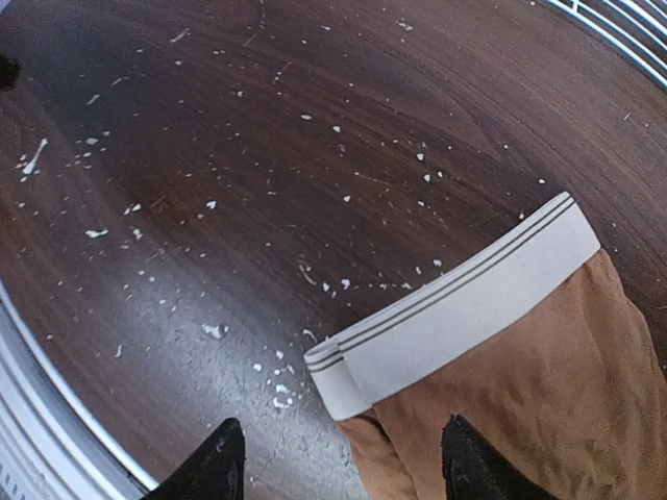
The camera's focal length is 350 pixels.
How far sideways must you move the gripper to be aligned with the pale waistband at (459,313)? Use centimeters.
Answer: Should be 5.4 centimeters right.
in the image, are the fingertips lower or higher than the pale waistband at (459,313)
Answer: In the image, the fingertips appear lower than the pale waistband at (459,313).
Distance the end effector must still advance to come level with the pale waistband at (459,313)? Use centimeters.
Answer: 6.7 centimeters from the fingertips.
